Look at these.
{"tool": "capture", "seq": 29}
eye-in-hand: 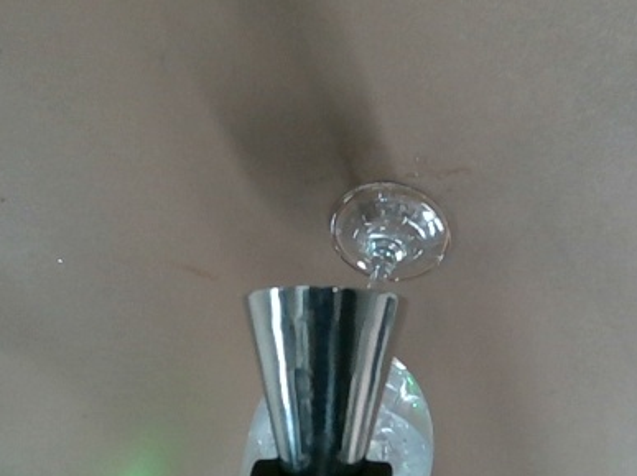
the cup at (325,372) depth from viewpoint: 0.14 m
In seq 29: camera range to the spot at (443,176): 0.33 m
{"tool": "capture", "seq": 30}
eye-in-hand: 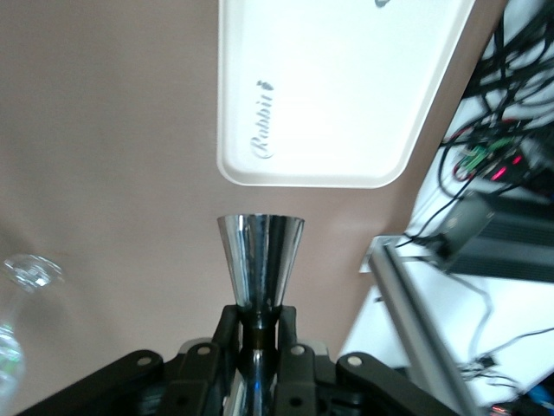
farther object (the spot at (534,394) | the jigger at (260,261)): the spot at (534,394)
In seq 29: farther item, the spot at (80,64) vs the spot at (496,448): the spot at (496,448)
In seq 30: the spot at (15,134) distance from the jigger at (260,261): 0.33 m
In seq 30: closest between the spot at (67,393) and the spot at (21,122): the spot at (67,393)
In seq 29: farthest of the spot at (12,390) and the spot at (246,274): the spot at (12,390)
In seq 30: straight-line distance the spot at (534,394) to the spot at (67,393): 1.43 m
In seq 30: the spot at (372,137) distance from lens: 0.38 m
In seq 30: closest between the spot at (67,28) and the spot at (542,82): the spot at (67,28)
